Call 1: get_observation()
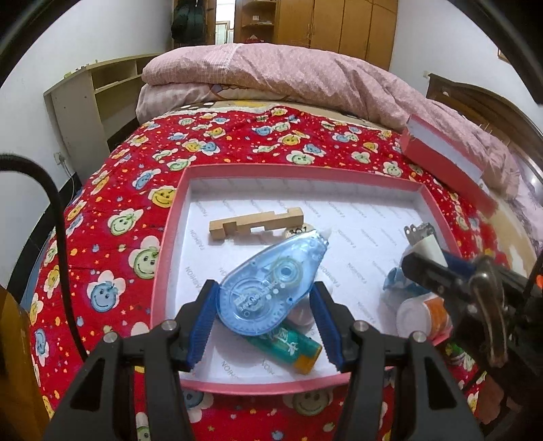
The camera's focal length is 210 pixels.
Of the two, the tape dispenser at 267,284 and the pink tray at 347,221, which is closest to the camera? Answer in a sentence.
The nearer one is the tape dispenser.
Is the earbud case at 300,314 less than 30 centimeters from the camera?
yep
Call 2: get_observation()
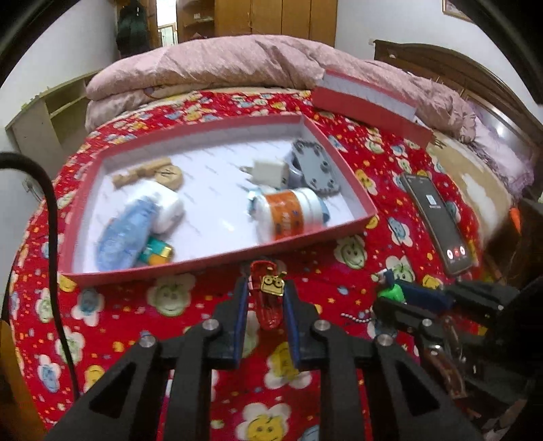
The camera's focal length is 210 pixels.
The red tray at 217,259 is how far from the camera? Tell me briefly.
About 14.1 centimeters.
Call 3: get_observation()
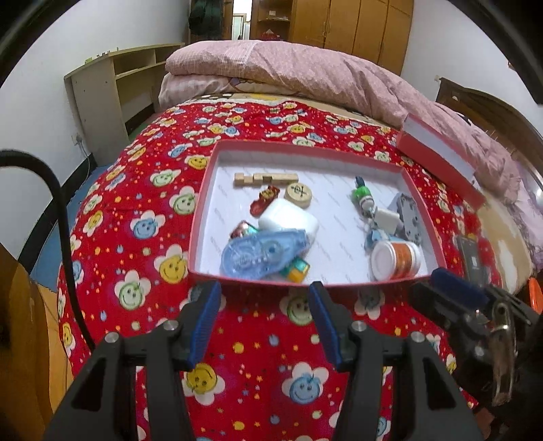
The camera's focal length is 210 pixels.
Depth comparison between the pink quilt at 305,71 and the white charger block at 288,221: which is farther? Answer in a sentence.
It's the pink quilt.
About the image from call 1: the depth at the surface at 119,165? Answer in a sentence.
The camera is 25.1 centimeters from the surface at 119,165.
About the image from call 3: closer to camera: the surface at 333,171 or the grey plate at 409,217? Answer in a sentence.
The grey plate at 409,217 is nearer.
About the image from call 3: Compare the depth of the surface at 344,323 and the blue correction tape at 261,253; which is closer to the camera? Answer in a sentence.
The surface at 344,323 is nearer the lens.
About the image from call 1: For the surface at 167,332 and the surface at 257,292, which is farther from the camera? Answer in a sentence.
The surface at 257,292 sits farther back.
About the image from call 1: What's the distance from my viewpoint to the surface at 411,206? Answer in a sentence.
I'd estimate 21.9 centimeters.
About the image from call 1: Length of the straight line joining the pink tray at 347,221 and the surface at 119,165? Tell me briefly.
31.9 centimeters or so.
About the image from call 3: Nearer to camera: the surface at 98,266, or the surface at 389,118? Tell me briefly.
The surface at 98,266, by the look of it.
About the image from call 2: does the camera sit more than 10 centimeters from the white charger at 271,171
yep
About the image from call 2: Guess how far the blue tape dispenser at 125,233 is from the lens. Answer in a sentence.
The depth is 14.1 centimeters.
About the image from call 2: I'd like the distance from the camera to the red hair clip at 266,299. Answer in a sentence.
I'd estimate 11.1 centimeters.
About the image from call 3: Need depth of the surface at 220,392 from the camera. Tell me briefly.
13.2 centimeters from the camera.
